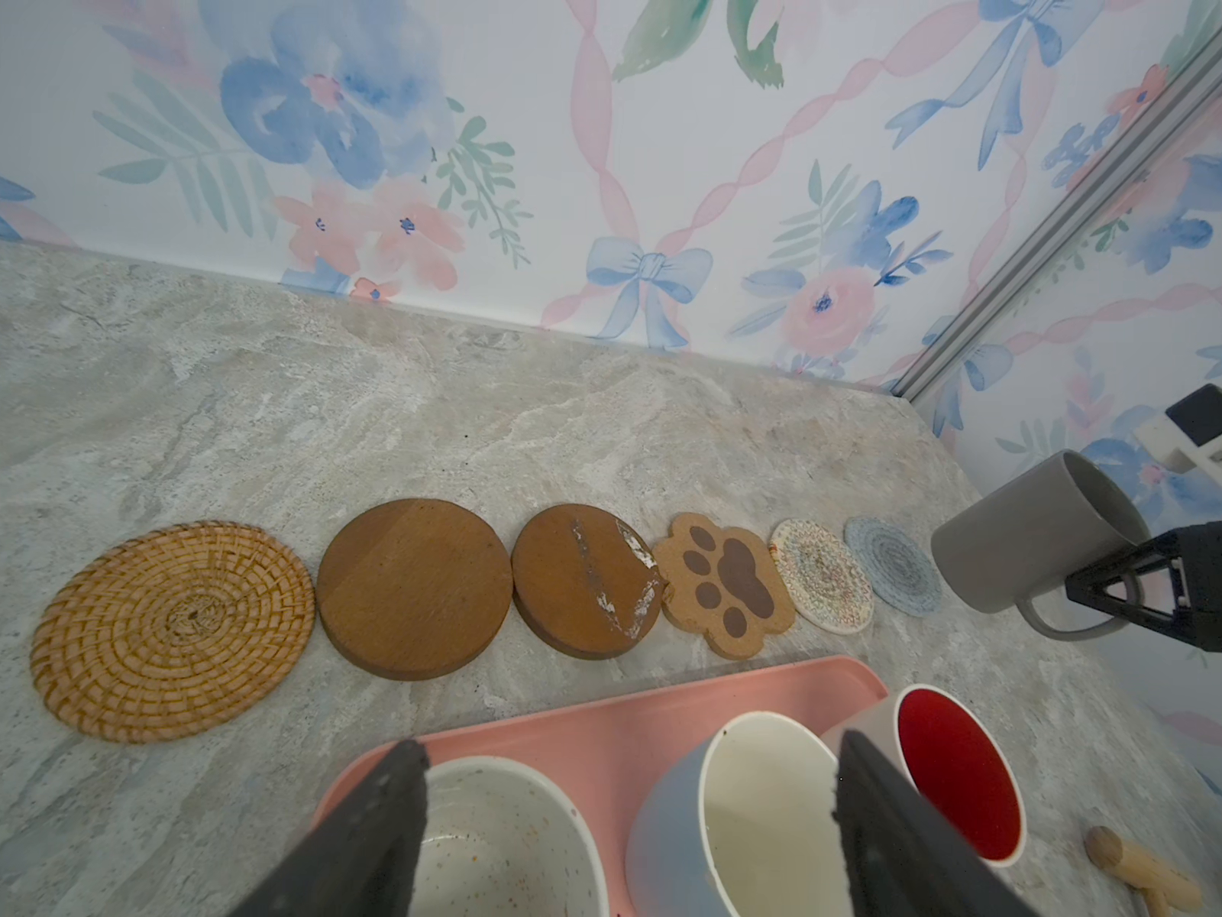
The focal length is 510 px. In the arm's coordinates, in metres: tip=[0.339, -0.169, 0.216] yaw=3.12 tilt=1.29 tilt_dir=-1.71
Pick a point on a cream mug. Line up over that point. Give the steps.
Cream mug: pixel (504, 841)
Spot straight below the gripper: (455, 912)
Gap right in the image ≈ 0.011 m
Gap up in the image ≈ 0.018 m
Image right, in the arm's axes = (cos(yaw), sin(yaw)) = (cos(3.12), sin(3.12)) = (-1.000, 0.022)
Image up, in the arm's axes = (-sin(yaw), cos(yaw)) = (-0.022, -1.000)
Move = gap right × image right + gap up × image up = 0.011 × (-1.000, 0.022) + 0.018 × (-0.022, -1.000) = (-0.011, -0.018) m
Goal = tip + move = (0.339, -0.169) + (-0.011, -0.018) = (0.328, -0.187) m
Distance to move = √((-0.011)² + (-0.018)²) = 0.021 m
Lined up already (within 0.02 m)? 0.021 ≥ 0.02, so no
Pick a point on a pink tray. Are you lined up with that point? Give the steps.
Pink tray: pixel (615, 707)
Spot straight below the gripper: (455, 912)
Gap right in the image ≈ 0.070 m
Gap up in the image ≈ 0.091 m
Image right, in the arm's axes = (cos(yaw), sin(yaw)) = (cos(3.12), sin(3.12)) = (-1.000, 0.022)
Image up, in the arm's axes = (-sin(yaw), cos(yaw)) = (-0.022, -1.000)
Move = gap right × image right + gap up × image up = 0.070 × (-1.000, 0.022) + 0.091 × (-0.022, -1.000) = (-0.072, -0.089) m
Goal = tip + move = (0.339, -0.169) + (-0.072, -0.089) = (0.267, -0.258) m
Distance to move = √((-0.072)² + (-0.089)²) = 0.114 m
Lined up (within 0.02 m)? 0.114 ≥ 0.02, so no
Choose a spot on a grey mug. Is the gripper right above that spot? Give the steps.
Grey mug: pixel (1029, 531)
Spot straight below the gripper: (455, 912)
Gap right in the image ≈ 0.350 m
Gap up in the image ≈ 0.206 m
Image right, in the arm's axes = (cos(yaw), sin(yaw)) = (cos(3.12), sin(3.12)) = (-1.000, 0.022)
Image up, in the arm's axes = (-sin(yaw), cos(yaw)) = (-0.022, -1.000)
Move = gap right × image right + gap up × image up = 0.350 × (-1.000, 0.022) + 0.206 × (-0.022, -1.000) = (-0.355, -0.198) m
Goal = tip + move = (0.339, -0.169) + (-0.355, -0.198) = (-0.016, -0.367) m
Distance to move = √((-0.355)² + (-0.198)²) = 0.406 m
Lined up (within 0.02 m)? 0.406 ≥ 0.02, so no
